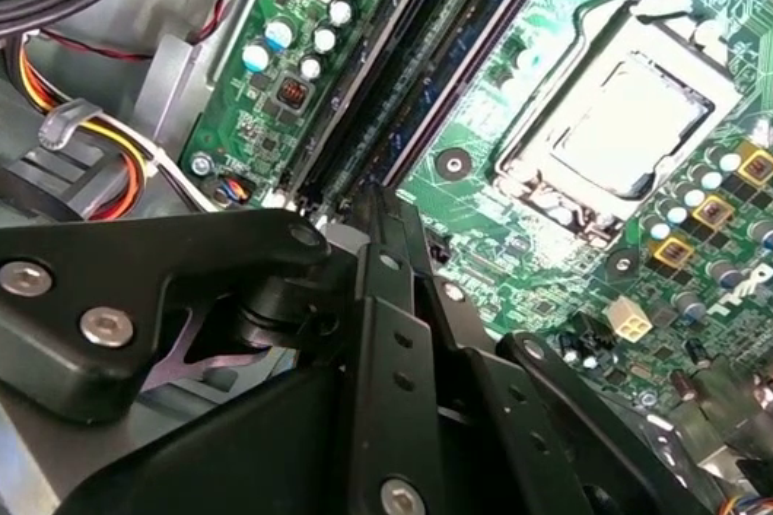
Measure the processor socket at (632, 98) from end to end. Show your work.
True span ≈ 6.7 cm
Edges: (557, 223), (674, 31)
Span in pixels = sqrt((674 - 557)^2 + (223 - 31)^2) = 225 px
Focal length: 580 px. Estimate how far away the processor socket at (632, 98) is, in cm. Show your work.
Distance from the camera = focal length * true span / span in pixels = 580 * 6.7 / 225 = 17.3 cm
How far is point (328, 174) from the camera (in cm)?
19.2
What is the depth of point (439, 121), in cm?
18.2
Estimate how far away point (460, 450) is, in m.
0.09
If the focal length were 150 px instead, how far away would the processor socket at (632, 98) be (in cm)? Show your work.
Distance from the camera = focal length * true span / span in pixels = 150 * 6.7 / 225 = 4.5 cm
